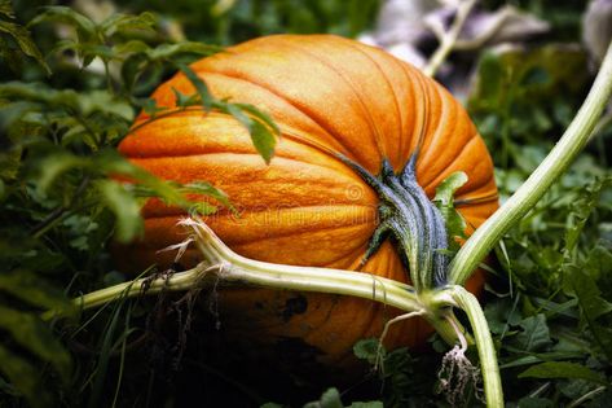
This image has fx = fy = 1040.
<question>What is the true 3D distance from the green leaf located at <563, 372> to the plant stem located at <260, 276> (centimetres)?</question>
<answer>24.2cm</answer>
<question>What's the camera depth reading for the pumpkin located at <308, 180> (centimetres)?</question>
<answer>85.3cm</answer>
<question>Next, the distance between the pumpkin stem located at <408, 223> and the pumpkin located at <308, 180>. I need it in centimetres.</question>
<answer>8.9cm</answer>
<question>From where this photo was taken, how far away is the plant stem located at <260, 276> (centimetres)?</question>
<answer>79.7cm</answer>
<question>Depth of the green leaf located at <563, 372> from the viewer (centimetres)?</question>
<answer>78.7cm</answer>
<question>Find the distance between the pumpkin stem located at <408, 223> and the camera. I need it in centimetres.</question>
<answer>84.6cm</answer>
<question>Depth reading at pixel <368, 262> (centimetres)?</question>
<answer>85.9cm</answer>
